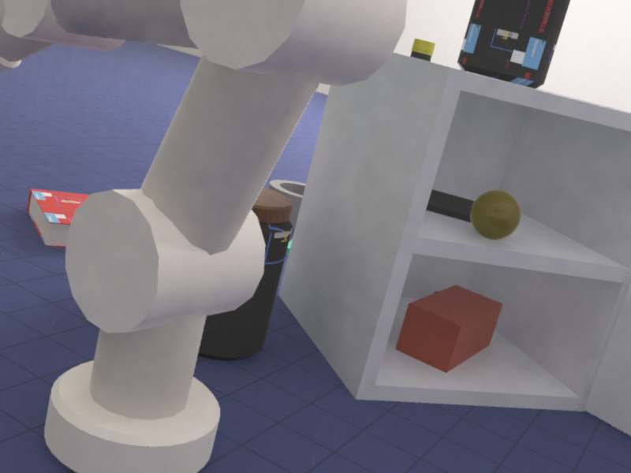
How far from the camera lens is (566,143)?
78.9cm

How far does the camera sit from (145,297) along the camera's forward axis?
415mm

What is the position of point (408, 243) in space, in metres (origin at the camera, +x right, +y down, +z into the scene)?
(0.073, 0.006, 0.606)

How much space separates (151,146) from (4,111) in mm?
274

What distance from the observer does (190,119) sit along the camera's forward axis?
40.5cm

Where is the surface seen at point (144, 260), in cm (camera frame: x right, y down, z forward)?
(-9.2, 1.3, 41.3)

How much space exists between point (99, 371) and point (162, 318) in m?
0.063

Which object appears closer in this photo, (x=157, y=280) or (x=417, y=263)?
(x=157, y=280)

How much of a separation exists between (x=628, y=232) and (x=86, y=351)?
481 mm

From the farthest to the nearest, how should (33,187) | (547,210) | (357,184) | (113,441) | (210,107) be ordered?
(33,187), (547,210), (357,184), (113,441), (210,107)

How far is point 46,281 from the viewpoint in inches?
28.15

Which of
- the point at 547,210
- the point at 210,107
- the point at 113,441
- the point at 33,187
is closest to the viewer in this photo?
the point at 210,107

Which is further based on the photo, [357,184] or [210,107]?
[357,184]

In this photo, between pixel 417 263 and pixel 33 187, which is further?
pixel 33 187

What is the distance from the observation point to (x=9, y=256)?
751mm

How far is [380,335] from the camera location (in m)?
0.625

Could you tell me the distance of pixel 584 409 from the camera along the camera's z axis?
728 millimetres

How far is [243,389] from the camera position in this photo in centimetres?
60.7

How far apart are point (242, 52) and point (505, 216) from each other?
347 millimetres

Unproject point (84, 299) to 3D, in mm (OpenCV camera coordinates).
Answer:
(-134, 36, 446)

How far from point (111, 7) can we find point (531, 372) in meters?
0.513

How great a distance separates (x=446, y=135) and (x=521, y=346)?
12.58 inches

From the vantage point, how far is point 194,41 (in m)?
0.381
